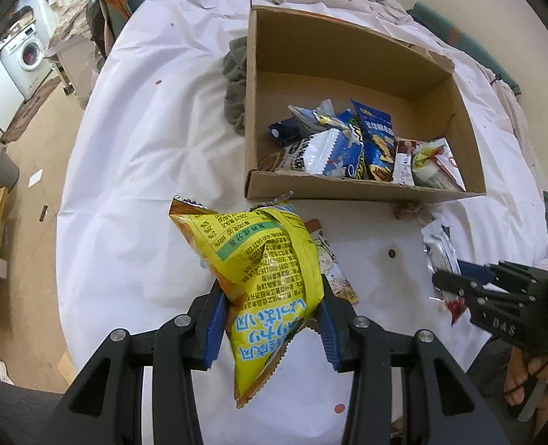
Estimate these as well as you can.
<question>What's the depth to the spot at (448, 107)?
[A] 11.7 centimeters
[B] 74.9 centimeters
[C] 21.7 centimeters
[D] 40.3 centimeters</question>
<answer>C</answer>
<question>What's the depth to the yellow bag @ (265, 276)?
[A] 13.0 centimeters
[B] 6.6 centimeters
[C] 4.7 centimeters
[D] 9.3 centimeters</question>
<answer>D</answer>
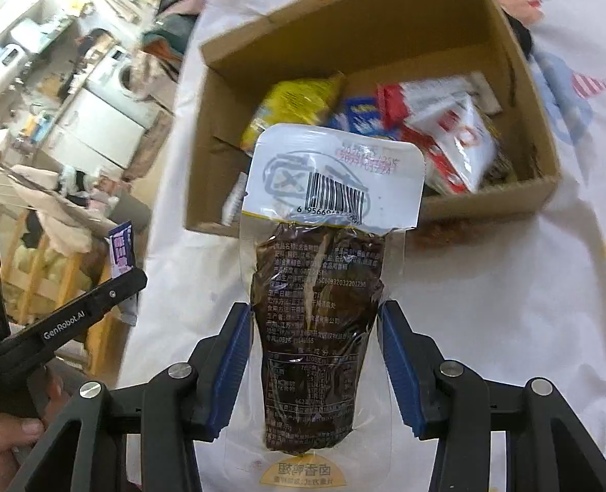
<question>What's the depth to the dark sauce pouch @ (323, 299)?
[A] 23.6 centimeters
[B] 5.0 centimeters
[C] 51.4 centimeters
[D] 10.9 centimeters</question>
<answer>D</answer>
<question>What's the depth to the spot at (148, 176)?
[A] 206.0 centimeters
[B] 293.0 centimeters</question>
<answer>A</answer>
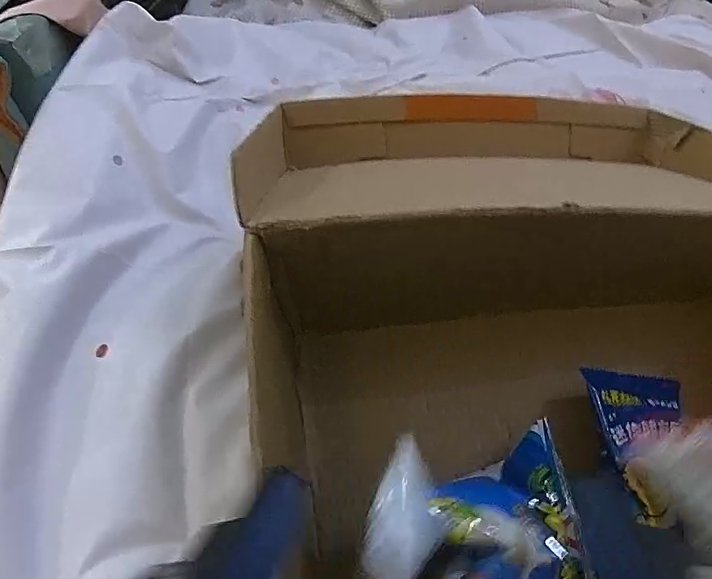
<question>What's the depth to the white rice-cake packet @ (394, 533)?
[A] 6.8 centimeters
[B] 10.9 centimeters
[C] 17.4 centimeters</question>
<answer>C</answer>
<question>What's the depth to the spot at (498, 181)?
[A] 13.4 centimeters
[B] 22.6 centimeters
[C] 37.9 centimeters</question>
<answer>B</answer>
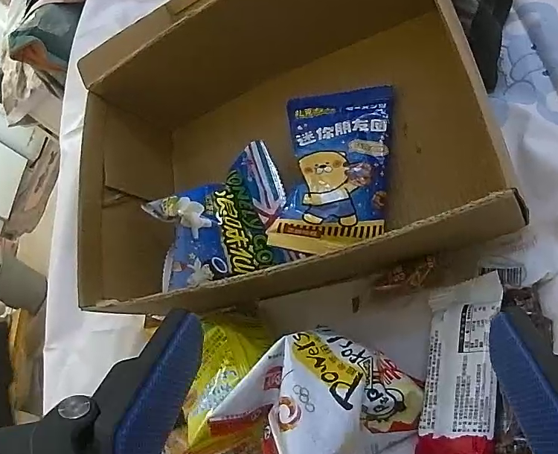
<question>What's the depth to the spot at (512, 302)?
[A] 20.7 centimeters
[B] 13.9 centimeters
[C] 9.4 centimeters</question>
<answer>A</answer>
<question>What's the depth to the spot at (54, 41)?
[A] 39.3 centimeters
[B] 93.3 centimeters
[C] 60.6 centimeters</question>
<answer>C</answer>
